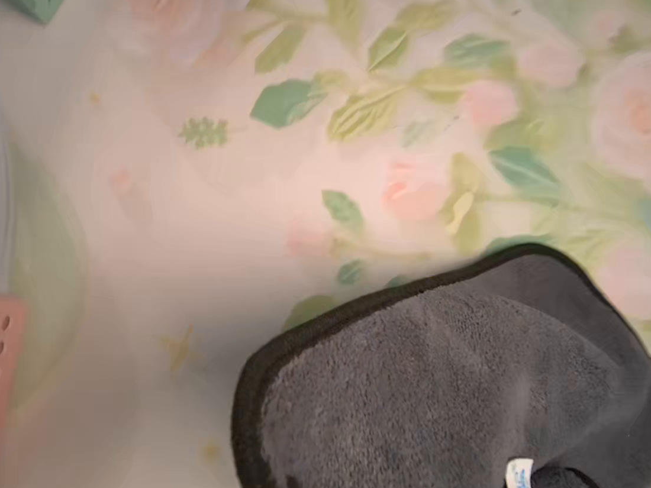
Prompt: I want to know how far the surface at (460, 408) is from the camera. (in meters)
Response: 0.161 m.

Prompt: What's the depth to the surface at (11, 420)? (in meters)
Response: 0.233 m.

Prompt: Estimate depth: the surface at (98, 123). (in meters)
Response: 0.256 m.

